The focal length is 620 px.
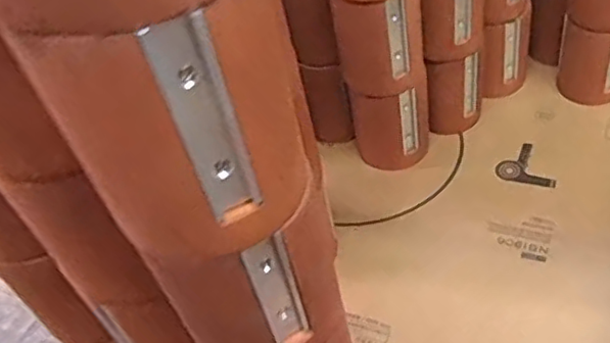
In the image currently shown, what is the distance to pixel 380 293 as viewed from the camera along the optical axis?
552 millimetres

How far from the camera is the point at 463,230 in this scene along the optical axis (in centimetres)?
58.9

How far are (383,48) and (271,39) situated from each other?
36.6 cm

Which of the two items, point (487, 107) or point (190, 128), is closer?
point (190, 128)

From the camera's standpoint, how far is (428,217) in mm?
605

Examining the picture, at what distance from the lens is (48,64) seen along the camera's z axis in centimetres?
20.1

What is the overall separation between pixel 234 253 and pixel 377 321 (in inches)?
12.28

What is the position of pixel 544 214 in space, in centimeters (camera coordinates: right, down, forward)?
(24.0, 4.2, 58.8)

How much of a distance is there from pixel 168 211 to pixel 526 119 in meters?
0.55

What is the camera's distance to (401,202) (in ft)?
2.04

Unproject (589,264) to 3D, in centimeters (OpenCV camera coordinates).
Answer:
(26.7, 8.7, 54.1)

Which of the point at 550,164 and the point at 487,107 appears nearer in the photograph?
the point at 550,164

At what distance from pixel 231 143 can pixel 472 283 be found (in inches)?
15.26

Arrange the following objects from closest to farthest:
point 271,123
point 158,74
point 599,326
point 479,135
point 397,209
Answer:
point 158,74, point 271,123, point 599,326, point 397,209, point 479,135

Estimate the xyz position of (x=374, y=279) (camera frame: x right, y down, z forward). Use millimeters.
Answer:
(65, 100, 563)

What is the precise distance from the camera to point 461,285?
0.55 m

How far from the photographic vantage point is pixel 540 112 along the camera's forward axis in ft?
2.28

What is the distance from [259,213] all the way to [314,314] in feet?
0.29

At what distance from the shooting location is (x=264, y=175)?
0.775 feet

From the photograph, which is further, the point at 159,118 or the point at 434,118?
the point at 434,118

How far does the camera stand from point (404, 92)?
60.3cm

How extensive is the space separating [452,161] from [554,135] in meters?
0.12

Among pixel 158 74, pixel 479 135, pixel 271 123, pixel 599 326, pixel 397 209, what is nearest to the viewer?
pixel 158 74
